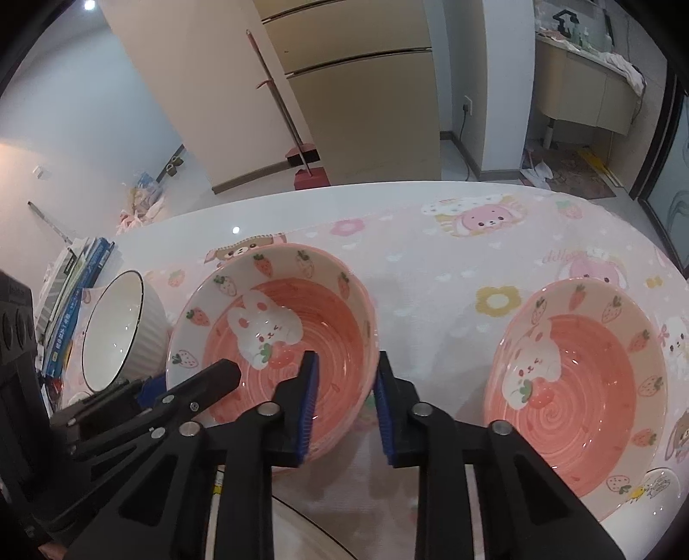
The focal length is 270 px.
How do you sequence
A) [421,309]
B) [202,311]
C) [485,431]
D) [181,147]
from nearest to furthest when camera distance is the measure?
1. [485,431]
2. [202,311]
3. [421,309]
4. [181,147]

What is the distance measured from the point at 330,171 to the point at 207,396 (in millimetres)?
1119

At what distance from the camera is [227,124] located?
1.210m

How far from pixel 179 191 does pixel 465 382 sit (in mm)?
2649

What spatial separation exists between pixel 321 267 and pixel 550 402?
0.156 metres

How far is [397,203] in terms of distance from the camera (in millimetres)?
221

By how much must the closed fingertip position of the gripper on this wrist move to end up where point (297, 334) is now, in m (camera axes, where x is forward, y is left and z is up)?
(0.038, 0.031, 0.008)

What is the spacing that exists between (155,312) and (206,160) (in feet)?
5.651

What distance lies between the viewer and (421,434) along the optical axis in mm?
69

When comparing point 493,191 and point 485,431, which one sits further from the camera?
point 493,191

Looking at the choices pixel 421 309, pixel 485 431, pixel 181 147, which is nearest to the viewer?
pixel 485 431

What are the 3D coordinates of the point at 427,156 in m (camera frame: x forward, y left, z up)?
(0.988, -0.356, 0.572)

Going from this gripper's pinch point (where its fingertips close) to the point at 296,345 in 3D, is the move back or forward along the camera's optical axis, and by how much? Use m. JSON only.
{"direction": "forward", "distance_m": 0.037}

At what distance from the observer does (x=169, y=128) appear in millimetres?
2297

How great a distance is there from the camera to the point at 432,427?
6.8 centimetres

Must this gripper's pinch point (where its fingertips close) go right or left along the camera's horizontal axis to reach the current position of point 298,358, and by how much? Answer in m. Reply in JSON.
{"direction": "left", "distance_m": 0.030}

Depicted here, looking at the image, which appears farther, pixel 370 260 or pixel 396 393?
pixel 370 260

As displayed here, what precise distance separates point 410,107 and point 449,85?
1.927 ft

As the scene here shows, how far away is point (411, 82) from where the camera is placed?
2.271 feet

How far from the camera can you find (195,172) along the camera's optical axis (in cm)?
208.0

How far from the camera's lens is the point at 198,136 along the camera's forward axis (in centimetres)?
125.8

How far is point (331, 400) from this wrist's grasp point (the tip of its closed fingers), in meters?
0.027

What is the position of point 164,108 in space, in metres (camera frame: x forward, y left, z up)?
(1.025, 1.084, 1.096)

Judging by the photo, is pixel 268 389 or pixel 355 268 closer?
pixel 268 389

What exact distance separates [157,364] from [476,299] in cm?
24.9

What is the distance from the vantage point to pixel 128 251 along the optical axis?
32.5 cm

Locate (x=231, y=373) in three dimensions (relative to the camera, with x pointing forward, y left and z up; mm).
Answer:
(132, 62, -46)
